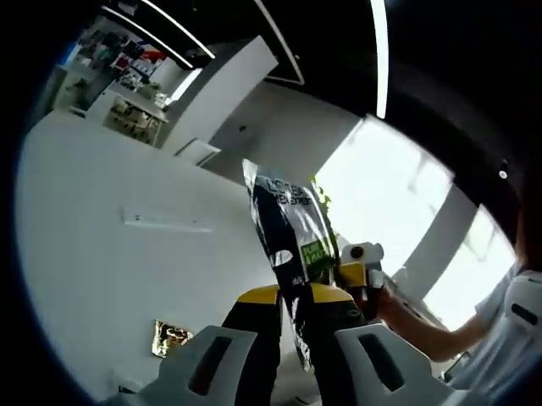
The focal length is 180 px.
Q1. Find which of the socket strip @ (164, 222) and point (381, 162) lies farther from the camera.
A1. Point (381, 162).

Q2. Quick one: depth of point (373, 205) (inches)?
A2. The camera is 86.8 in from point (373, 205).

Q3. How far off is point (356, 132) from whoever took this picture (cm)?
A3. The depth is 239.3 cm.

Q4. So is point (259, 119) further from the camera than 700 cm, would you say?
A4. nope

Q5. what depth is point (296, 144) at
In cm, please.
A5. 259.4 cm from the camera.

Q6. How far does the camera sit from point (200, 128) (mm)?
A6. The camera is 2217 mm from point (200, 128).

